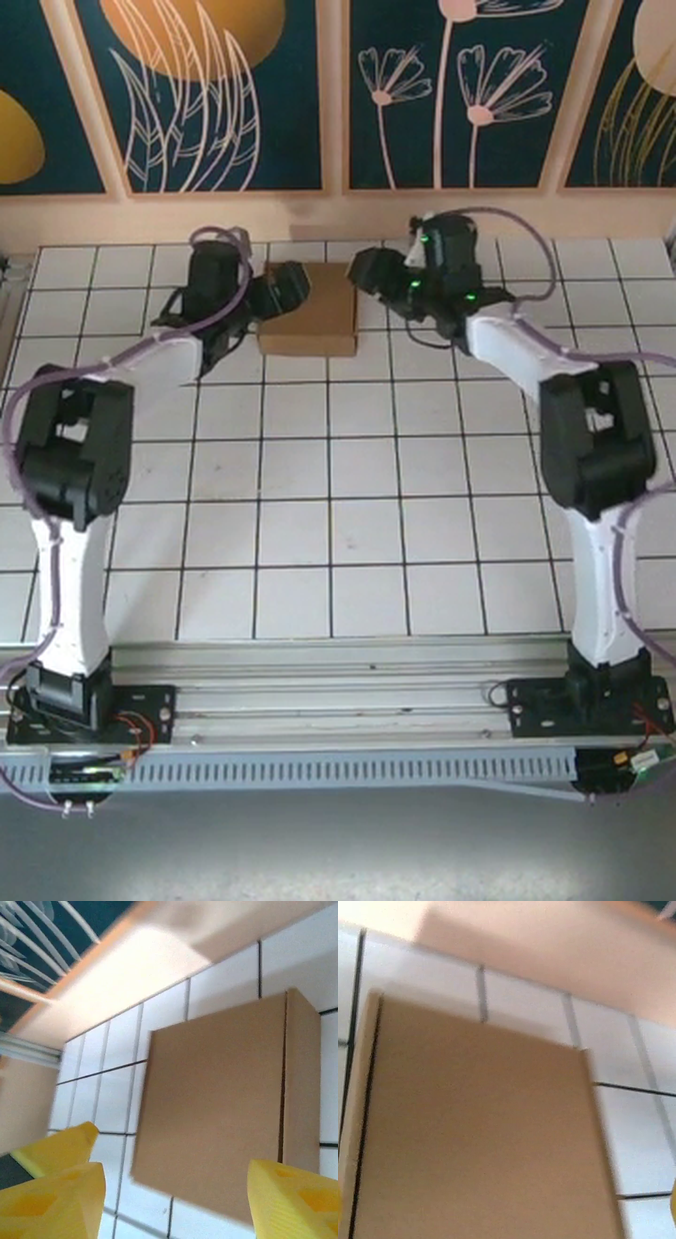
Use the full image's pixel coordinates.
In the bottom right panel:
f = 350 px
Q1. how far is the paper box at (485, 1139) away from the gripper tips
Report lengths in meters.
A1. 0.09 metres

